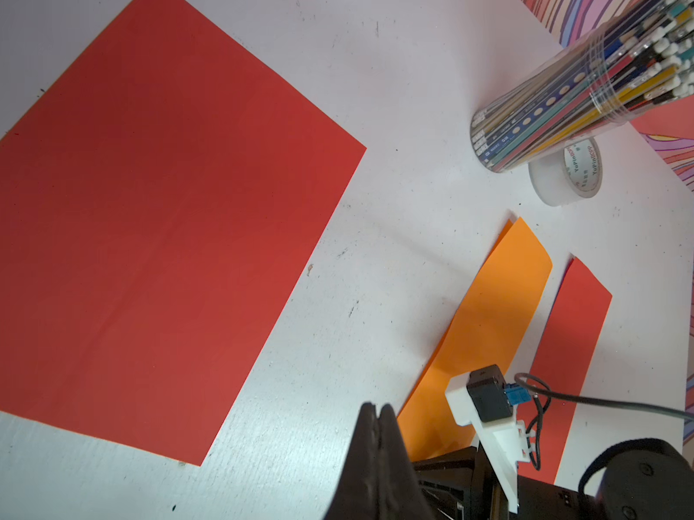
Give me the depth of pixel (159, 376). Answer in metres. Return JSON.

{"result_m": 0.228}

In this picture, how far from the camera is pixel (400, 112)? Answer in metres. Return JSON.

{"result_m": 0.315}

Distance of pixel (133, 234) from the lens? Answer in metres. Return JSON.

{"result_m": 0.227}

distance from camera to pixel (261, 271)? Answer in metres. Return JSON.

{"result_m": 0.256}

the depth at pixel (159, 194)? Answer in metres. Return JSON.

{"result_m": 0.234}

